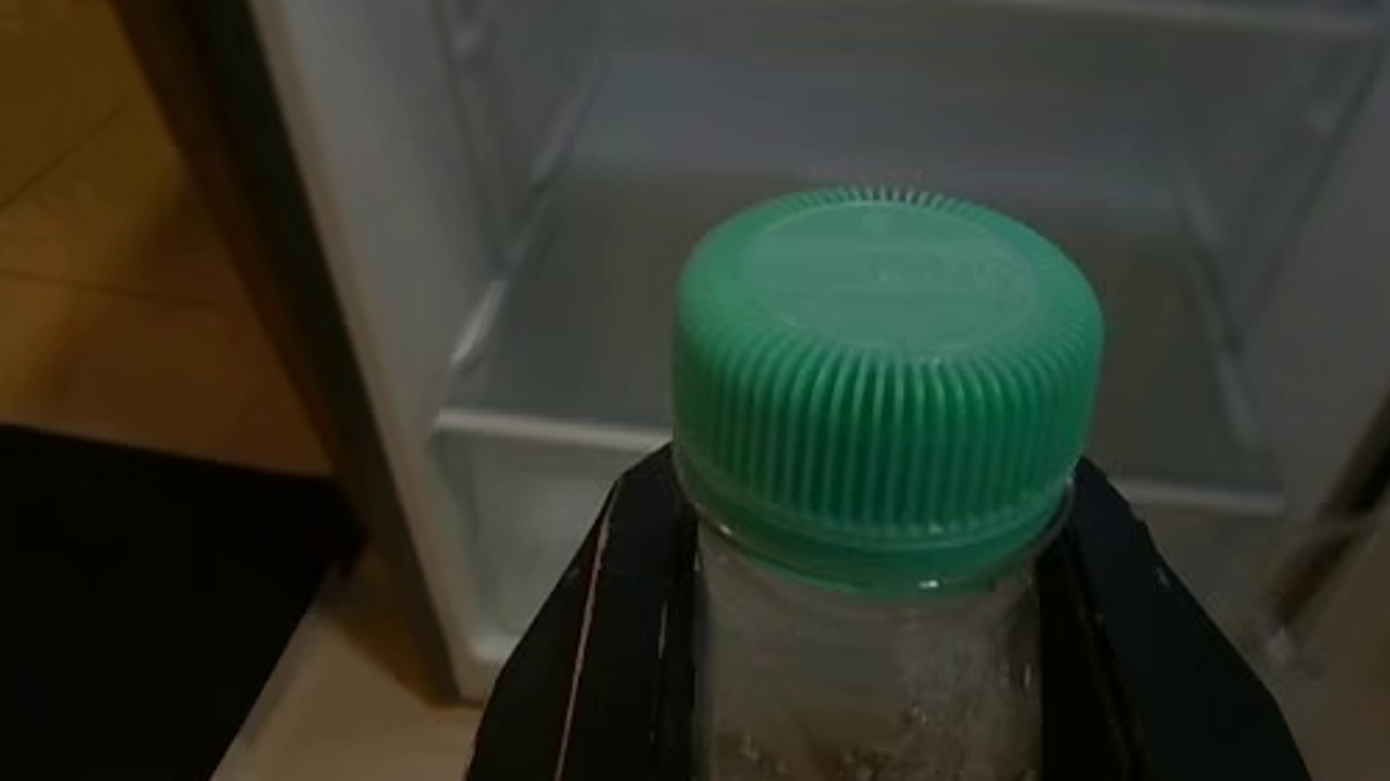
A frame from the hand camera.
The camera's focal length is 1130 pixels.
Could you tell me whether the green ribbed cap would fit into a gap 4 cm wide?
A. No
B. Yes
B
